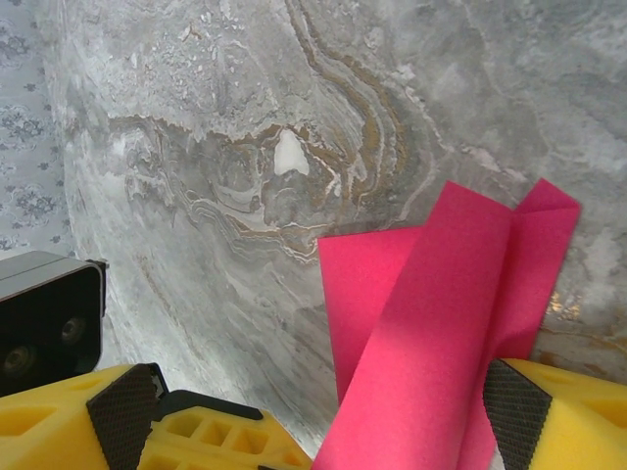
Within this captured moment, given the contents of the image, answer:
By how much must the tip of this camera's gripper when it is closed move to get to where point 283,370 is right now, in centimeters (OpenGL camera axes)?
(-1.6, -2.7, -8.4)

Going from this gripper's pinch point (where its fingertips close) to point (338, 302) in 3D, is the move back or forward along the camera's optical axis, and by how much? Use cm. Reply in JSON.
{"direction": "forward", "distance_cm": 4.2}

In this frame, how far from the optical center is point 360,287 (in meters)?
0.127

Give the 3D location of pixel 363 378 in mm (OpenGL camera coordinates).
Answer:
(13, -37, -99)

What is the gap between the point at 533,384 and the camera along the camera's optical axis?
0.075 meters

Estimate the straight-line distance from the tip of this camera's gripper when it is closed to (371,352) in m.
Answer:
0.015

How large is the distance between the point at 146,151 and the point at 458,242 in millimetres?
243

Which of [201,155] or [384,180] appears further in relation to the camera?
[201,155]

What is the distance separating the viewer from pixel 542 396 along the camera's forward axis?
72mm

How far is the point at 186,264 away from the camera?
24.5 cm

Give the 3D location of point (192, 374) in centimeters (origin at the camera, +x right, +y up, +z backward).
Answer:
(-8.7, -9.9, -27.0)

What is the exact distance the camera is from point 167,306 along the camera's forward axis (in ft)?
0.940

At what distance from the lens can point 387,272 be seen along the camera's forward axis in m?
0.117

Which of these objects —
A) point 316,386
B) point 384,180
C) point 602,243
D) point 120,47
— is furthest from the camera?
point 120,47

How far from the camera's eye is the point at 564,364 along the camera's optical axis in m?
0.086

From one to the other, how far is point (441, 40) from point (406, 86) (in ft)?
0.047

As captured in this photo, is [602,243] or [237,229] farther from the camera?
[237,229]

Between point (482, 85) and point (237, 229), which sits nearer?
point (482, 85)

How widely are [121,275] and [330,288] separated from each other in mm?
304

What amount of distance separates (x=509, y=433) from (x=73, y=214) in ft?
1.892

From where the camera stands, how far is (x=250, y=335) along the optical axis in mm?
196

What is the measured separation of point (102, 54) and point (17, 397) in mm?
319

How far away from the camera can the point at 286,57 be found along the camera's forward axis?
0.141 meters

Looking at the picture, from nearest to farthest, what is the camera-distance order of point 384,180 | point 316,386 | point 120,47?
point 384,180 → point 316,386 → point 120,47

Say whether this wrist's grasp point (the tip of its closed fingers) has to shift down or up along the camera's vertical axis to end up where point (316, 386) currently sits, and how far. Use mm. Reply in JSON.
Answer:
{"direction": "down", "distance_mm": 28}

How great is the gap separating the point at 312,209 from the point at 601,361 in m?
0.096

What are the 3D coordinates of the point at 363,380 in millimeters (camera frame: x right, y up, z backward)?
(13, -37, -99)
